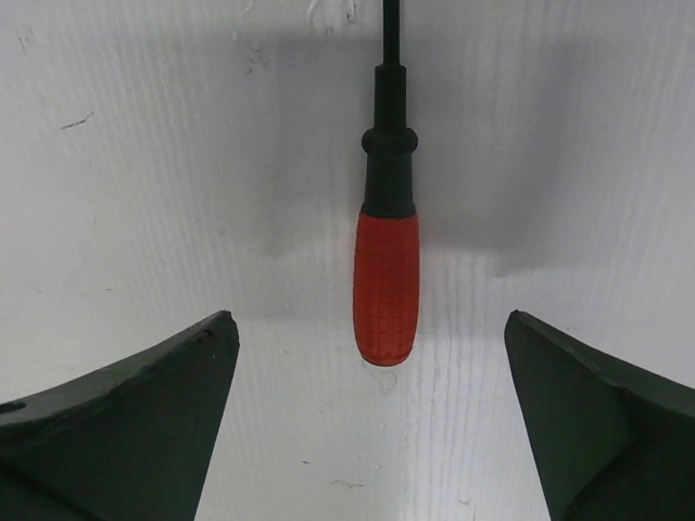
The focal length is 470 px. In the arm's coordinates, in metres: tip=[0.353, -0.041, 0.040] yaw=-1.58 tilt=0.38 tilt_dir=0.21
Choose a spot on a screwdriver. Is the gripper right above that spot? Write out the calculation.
Screwdriver: pixel (386, 284)
Where the gripper would land: (373, 313)
Offset right in the image ≈ 0.004 m
Offset up in the image ≈ 0.011 m
Image right, in the arm's axes = (cos(yaw), sin(yaw)) = (cos(-1.58), sin(-1.58)) = (-0.009, -1.000)
Image up, in the arm's axes = (-sin(yaw), cos(yaw)) = (1.000, -0.009)
Move = offset right * image right + offset up * image up = 0.004 * (-0.009, -1.000) + 0.011 * (1.000, -0.009) = (0.011, -0.004) m
Goal = tip + move = (0.353, -0.041) + (0.011, -0.004) = (0.364, -0.045) m
Distance to move = sqrt(0.011^2 + (-0.004)^2) = 0.012 m
Lined up (within 0.02 m)? 0.012 < 0.02, so yes
